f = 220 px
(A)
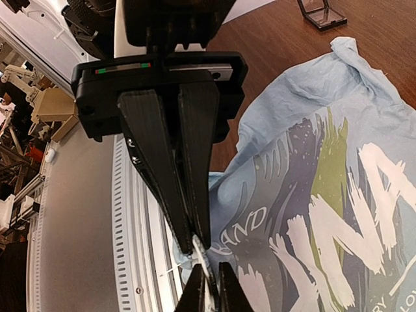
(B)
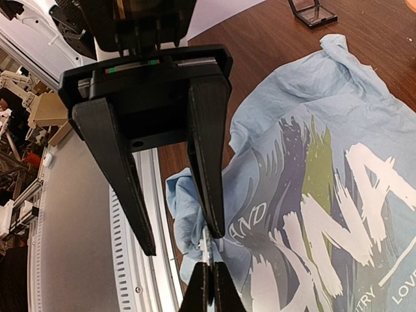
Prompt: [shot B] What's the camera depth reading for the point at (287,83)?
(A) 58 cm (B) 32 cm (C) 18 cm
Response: (B)

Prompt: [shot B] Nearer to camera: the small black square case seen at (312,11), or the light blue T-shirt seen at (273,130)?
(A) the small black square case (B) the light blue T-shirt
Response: (B)

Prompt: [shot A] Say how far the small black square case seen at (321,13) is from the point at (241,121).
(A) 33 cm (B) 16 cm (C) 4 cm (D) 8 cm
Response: (A)

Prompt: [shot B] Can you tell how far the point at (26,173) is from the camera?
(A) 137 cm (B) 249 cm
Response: (B)

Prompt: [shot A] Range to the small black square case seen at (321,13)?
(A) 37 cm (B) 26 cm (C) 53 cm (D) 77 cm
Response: (A)

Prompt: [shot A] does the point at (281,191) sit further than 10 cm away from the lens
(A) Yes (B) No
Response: (A)

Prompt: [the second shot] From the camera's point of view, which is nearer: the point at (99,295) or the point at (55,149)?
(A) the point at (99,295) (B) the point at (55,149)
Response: (A)

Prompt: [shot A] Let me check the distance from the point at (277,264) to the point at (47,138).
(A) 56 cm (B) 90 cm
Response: (B)

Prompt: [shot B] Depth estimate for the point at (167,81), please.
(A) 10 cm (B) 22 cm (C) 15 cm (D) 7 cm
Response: (A)

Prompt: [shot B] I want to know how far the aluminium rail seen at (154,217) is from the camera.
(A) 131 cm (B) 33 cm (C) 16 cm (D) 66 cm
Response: (B)

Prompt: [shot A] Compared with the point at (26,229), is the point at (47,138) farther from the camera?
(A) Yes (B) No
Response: (A)

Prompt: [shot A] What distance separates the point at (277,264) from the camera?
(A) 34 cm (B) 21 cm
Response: (B)

